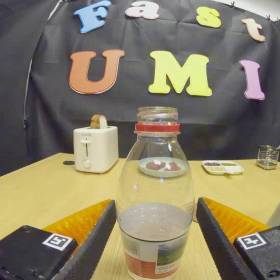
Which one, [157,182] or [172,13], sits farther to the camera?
[172,13]

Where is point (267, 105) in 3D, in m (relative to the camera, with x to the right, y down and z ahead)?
(0.796, -0.248, 0.804)

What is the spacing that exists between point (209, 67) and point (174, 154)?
92.1 centimetres

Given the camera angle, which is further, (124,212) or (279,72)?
(279,72)

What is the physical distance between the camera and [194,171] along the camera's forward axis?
0.56m

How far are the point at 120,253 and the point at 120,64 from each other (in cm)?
91.1

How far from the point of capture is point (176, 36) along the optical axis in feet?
2.65

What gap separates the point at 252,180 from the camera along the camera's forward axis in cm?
42.2

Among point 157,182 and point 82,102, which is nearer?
point 157,182

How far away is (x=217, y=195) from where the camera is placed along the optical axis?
14.27 inches

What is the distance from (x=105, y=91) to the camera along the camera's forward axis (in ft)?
2.69

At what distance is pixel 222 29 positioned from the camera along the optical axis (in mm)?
795

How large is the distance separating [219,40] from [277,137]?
2.689ft

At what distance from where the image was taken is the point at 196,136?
81.3 centimetres

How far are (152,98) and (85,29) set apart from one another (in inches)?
28.17

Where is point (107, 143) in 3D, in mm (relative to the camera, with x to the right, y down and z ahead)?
(-108, 16, 551)

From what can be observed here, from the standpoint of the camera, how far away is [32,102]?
82.4 cm
